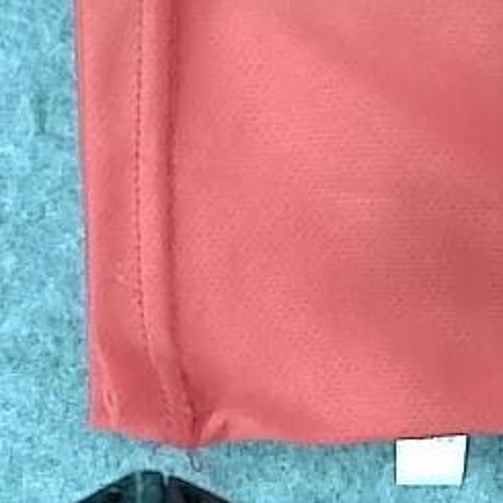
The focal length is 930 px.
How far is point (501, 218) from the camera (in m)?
0.193
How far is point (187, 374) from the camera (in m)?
0.199
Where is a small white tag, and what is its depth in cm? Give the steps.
Position in the image: (432, 460)
Opposite edges: (395, 461), (465, 461)
Apparent span = 465 − 395 = 70 px
Actual span ≈ 1.5 cm
Distance = focal length × actual span ÷ apparent span = 930 × 1.5 ÷ 70 = 19.9 cm
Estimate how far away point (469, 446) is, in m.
0.205
